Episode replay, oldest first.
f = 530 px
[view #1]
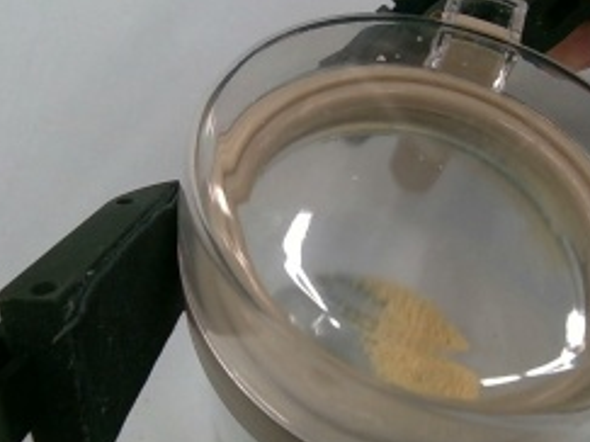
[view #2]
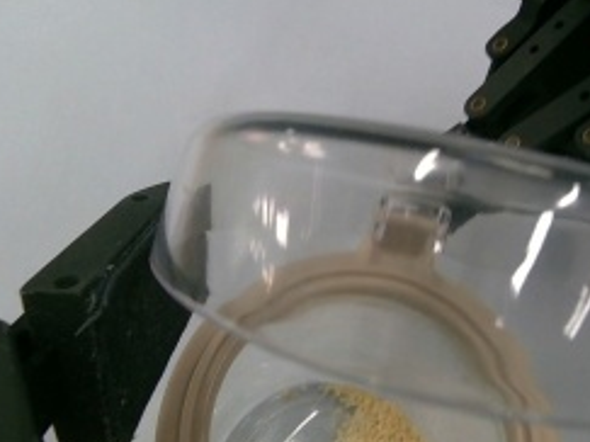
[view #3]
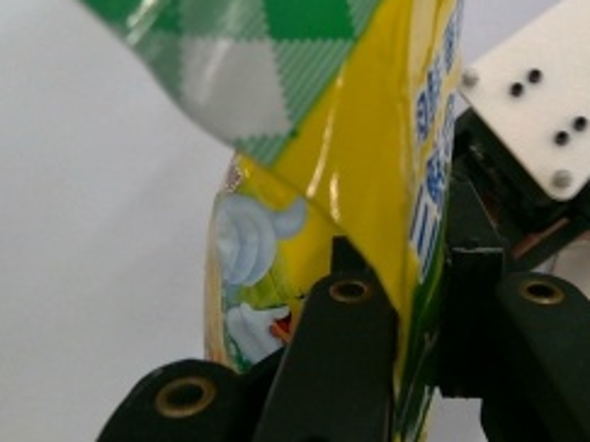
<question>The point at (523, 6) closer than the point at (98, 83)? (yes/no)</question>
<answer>no</answer>
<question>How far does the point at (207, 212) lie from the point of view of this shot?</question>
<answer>Roughly 30.8 centimeters from the viewpoint.</answer>
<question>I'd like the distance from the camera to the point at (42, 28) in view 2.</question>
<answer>I'd estimate 30.4 centimeters.</answer>
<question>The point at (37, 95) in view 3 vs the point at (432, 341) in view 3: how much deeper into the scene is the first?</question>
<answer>Depth difference is 23.1 centimeters.</answer>
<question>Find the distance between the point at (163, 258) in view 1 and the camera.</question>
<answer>Its depth is about 8.8 centimeters.</answer>
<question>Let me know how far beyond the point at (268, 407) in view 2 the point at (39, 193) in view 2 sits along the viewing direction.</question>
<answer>It's 4.7 centimeters deeper.</answer>
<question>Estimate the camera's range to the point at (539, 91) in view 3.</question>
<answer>About 16.4 centimeters.</answer>
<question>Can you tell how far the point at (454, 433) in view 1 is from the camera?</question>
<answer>Looks like 6.3 centimeters.</answer>
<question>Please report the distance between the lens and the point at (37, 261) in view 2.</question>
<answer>Looks like 22.6 centimeters.</answer>
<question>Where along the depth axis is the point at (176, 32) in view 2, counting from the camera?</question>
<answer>Around 30.9 centimeters.</answer>
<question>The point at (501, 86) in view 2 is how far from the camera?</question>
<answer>It's 15.5 centimeters away.</answer>
